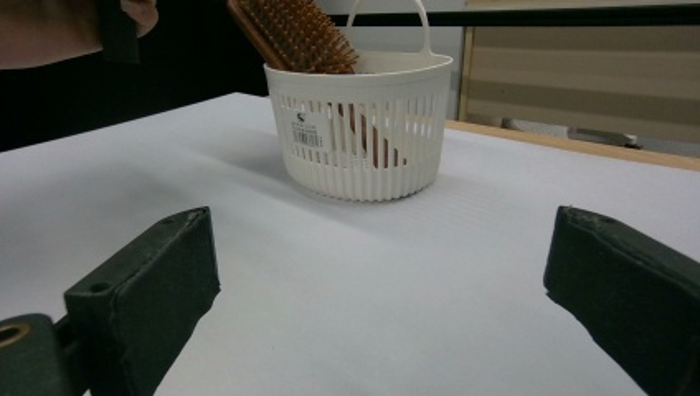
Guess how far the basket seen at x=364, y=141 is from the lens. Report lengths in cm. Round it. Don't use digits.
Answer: twenty-six centimetres
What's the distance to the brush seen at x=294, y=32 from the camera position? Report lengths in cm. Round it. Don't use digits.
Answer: thirty centimetres
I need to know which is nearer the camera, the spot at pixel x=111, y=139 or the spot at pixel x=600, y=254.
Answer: the spot at pixel x=600, y=254
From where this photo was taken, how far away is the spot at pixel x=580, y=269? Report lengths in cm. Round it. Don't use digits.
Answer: eight centimetres
